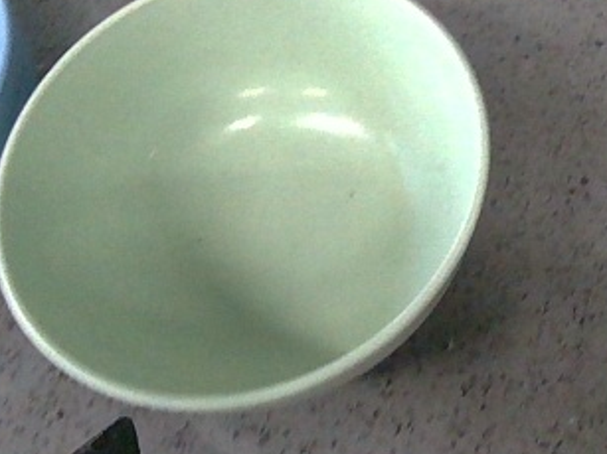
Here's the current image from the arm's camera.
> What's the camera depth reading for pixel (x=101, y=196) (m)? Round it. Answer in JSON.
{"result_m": 0.25}
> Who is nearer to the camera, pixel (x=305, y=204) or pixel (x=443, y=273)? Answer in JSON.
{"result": "pixel (x=443, y=273)"}
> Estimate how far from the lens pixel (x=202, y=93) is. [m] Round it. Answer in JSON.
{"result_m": 0.26}
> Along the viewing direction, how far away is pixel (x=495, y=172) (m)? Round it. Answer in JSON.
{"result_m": 0.25}
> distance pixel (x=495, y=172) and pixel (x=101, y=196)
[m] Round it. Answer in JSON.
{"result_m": 0.12}
